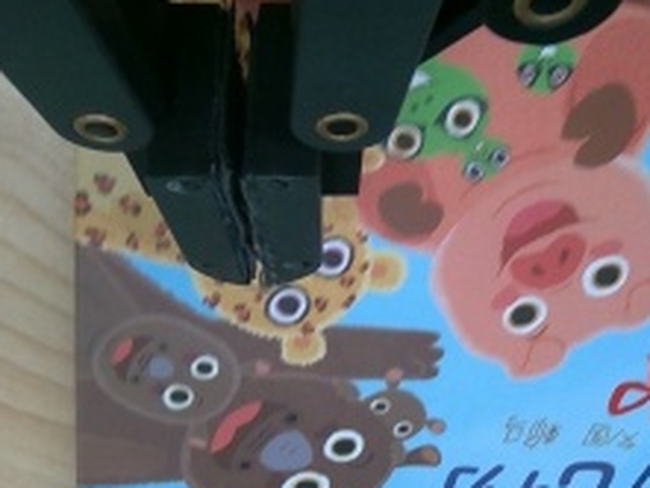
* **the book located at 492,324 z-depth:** 13.6 cm
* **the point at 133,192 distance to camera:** 11.1 cm
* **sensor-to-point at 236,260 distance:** 9.0 cm
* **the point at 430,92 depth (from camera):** 11.1 cm
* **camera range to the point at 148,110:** 6.7 cm
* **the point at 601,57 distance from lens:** 11.2 cm
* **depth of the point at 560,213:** 12.5 cm
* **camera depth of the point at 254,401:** 13.7 cm
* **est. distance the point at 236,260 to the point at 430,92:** 4.6 cm
